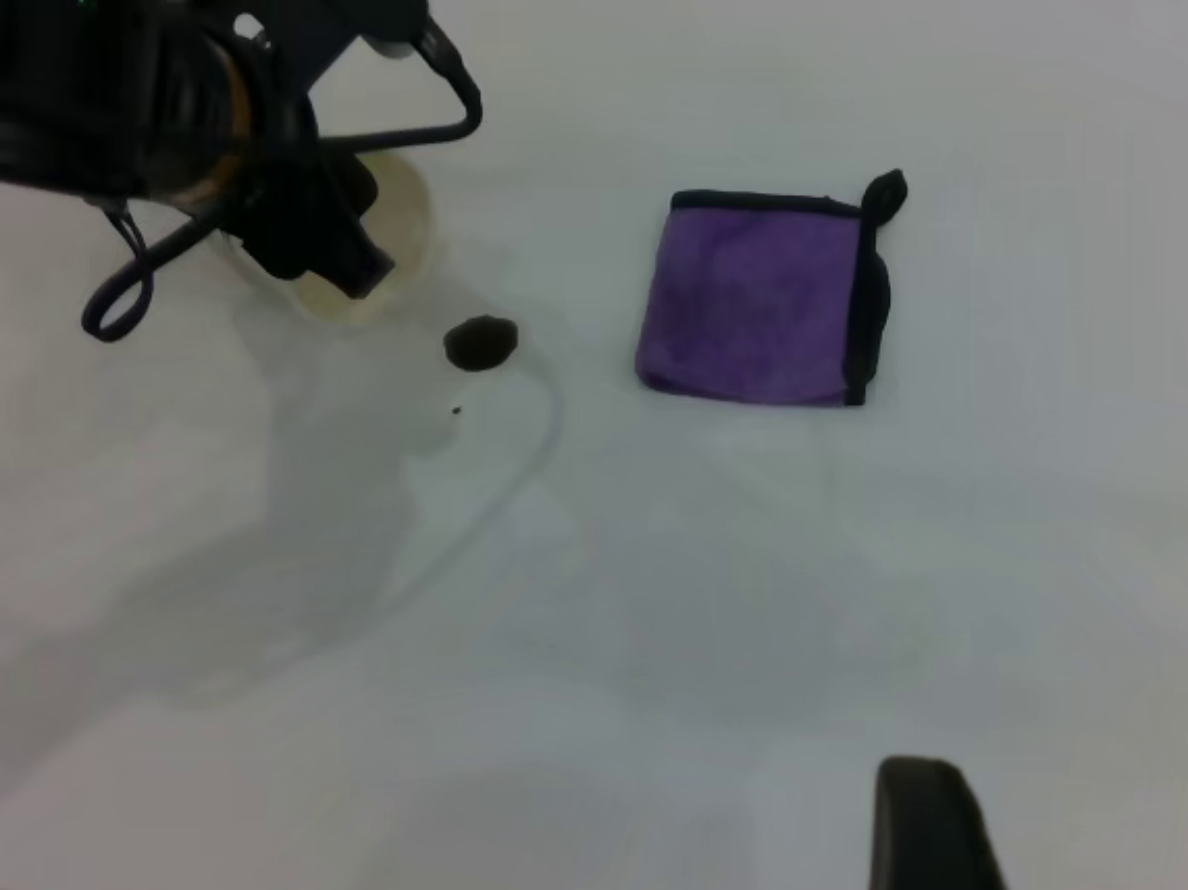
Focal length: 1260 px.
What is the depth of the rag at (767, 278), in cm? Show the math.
True size ≈ 11.4 cm
Edges: (655, 262), (890, 297)
Size in the image = √((890 - 655)² + (297 - 262)²) = 238 px
Distance = focal length × true size / size in the image = 1260 × 11.4 / 238 = 60.4 cm
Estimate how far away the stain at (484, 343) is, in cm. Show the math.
True size ≈ 3.5 cm
Edges: (444, 343), (517, 343)
Size in the image = 517 - 444 = 73 px
Distance = focal length × true size / size in the image = 1260 × 3.5 / 73 = 60.4 cm
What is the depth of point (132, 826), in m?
0.49
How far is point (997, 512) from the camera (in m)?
0.54
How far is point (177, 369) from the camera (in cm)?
61.4
